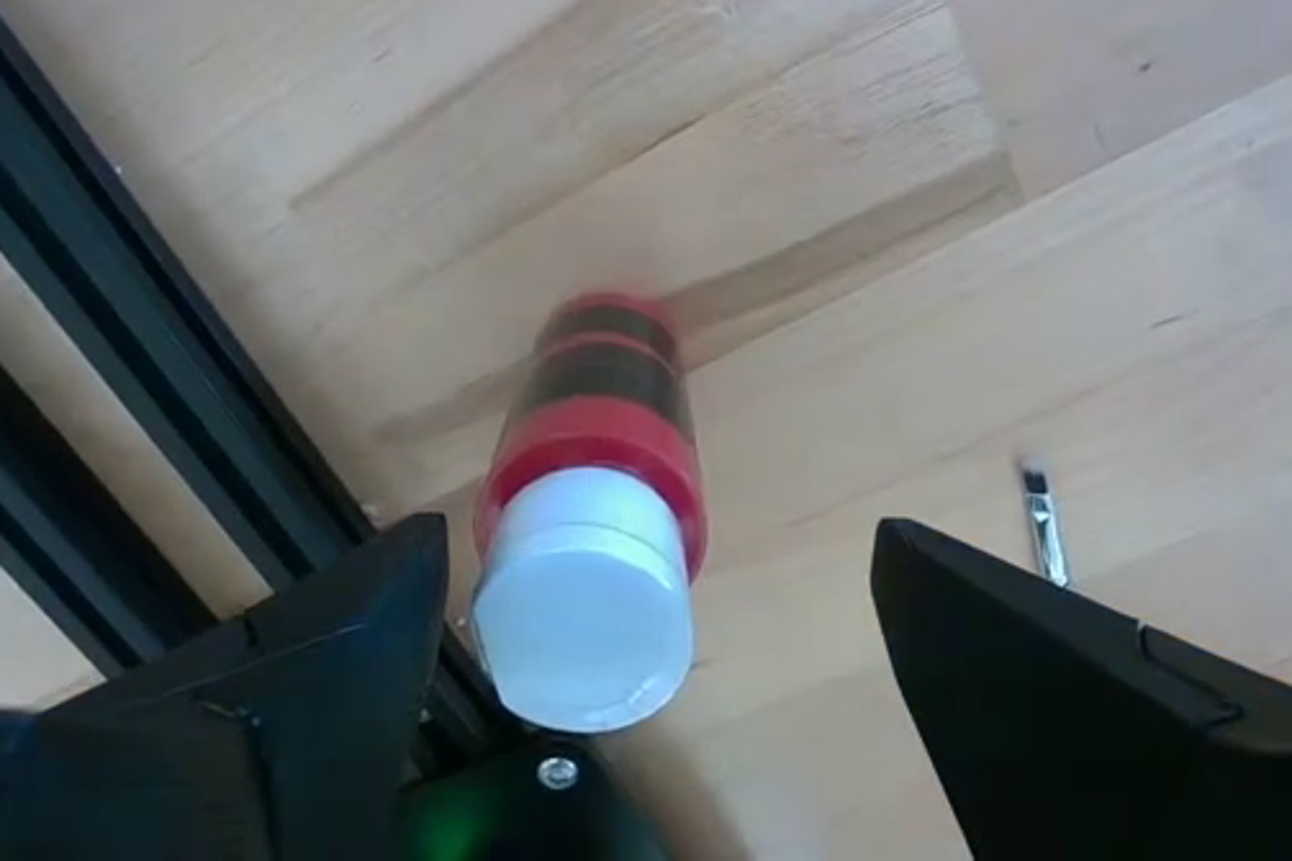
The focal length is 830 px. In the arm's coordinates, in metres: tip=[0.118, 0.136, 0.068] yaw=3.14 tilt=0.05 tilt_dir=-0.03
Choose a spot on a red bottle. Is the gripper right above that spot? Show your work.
Red bottle: pixel (592, 533)
Spot straight below the gripper: (657, 551)
Gap right in the image ≈ -0.008 m
Gap up in the image ≈ 0.007 m
Image right, in the arm's axes = (cos(yaw), sin(yaw)) = (cos(3.14), sin(3.14)) = (-1.000, 0.002)
Image up, in the arm's axes = (-sin(yaw), cos(yaw)) = (-0.002, -1.000)
Move = gap right × image right + gap up × image up = -0.008 × (-1.000, 0.002) + 0.007 × (-0.002, -1.000) = (0.008, -0.007) m
Goal = tip + move = (0.118, 0.136) + (0.008, -0.007) = (0.126, 0.129) m
Distance to move = √(0.008² + (-0.007)²) = 0.011 m
Lined up (within 0.02 m)? 0.011 < 0.02, so yes
